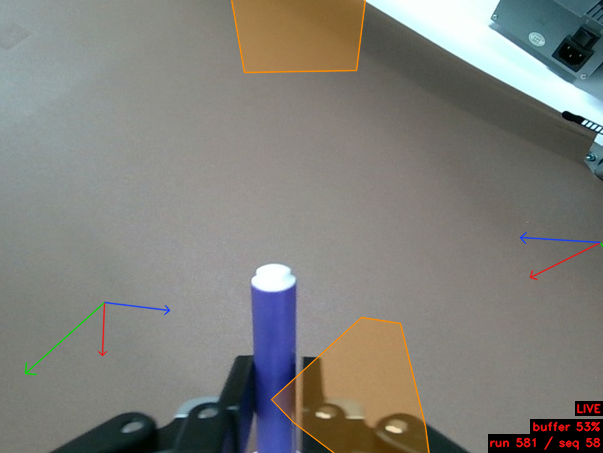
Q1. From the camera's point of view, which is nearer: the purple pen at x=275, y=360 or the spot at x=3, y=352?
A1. purple pen at x=275, y=360

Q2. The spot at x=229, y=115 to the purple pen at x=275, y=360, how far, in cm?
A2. 26.3

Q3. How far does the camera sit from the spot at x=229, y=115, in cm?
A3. 36.4

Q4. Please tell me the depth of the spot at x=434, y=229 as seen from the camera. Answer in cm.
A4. 32.6

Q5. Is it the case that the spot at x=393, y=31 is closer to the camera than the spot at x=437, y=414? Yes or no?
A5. no

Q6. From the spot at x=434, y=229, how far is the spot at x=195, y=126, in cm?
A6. 21.7

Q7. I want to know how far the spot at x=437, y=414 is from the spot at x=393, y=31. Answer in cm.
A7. 35.2

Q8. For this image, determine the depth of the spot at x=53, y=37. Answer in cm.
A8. 39.4

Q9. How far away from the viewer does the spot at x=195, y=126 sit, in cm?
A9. 35.8

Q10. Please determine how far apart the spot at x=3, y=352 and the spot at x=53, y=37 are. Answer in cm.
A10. 29.2

